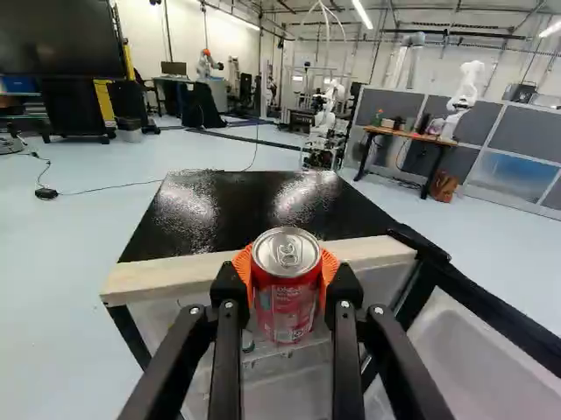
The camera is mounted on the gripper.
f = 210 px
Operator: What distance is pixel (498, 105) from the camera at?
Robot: The camera sees pixel (498, 105) at a depth of 248 centimetres.
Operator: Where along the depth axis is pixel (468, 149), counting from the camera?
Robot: From the look of it, pixel (468, 149) is 278 centimetres from the camera.
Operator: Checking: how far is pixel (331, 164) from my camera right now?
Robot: The z-distance from the camera to pixel (331, 164) is 294 centimetres.
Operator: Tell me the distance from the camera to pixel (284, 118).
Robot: The distance between the lens and pixel (284, 118) is 592 centimetres.
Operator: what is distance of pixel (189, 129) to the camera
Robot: Pixel (189, 129) sits 484 centimetres from the camera.
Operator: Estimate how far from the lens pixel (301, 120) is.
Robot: The distance between the lens and pixel (301, 120) is 571 centimetres.
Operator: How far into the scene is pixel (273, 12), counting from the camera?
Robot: The distance from the camera to pixel (273, 12) is 659 centimetres.
